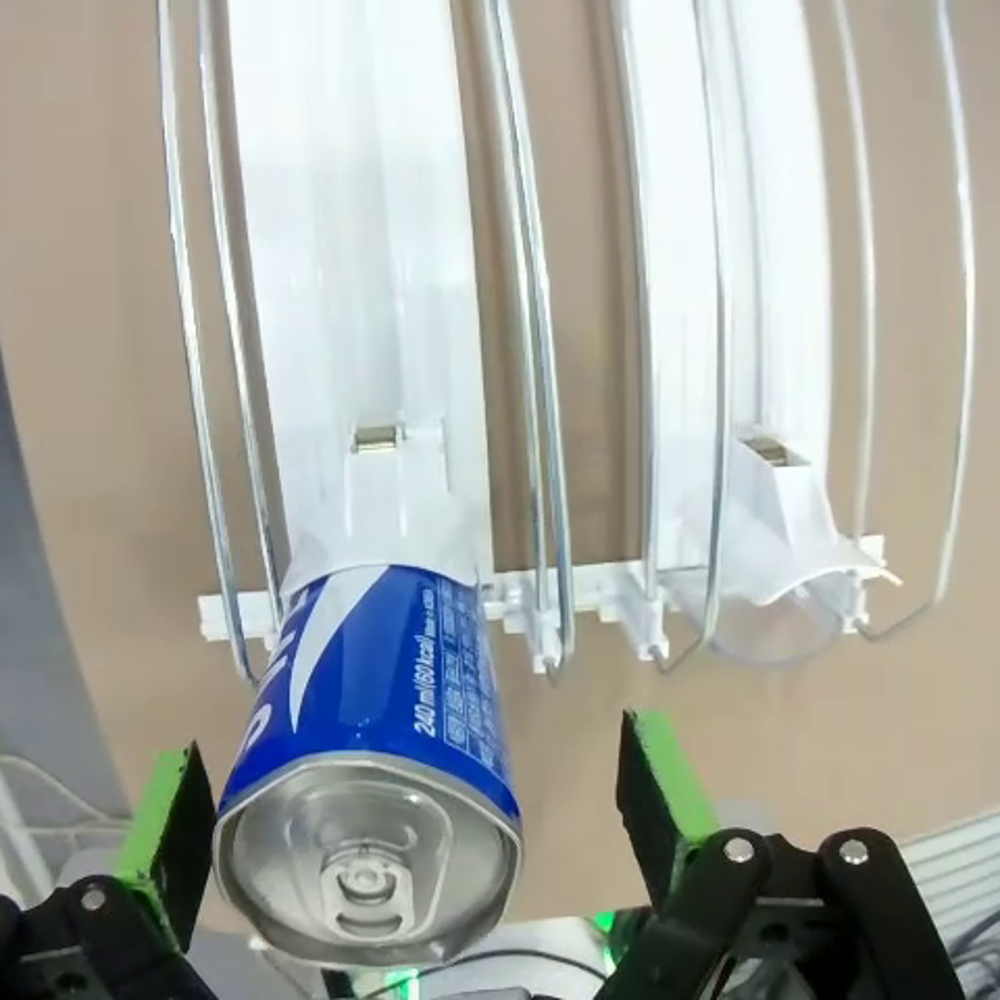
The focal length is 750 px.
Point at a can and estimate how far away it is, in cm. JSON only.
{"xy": [367, 842], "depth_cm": 11.1}
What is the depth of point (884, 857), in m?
0.09
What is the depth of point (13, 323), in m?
0.22
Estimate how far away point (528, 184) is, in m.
0.20
